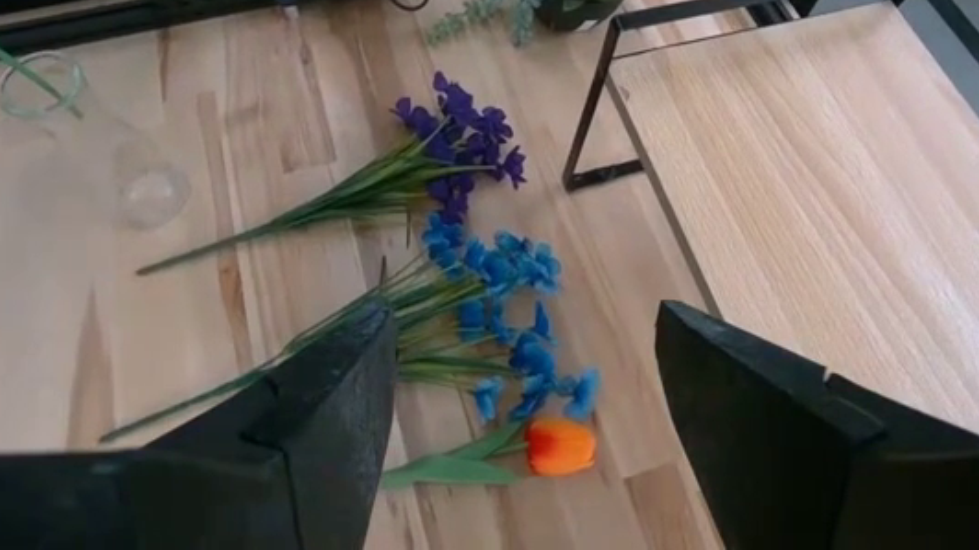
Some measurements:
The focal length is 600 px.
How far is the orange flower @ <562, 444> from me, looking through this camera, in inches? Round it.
15 in from the camera.
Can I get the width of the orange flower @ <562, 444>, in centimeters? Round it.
Looks like 4 cm.
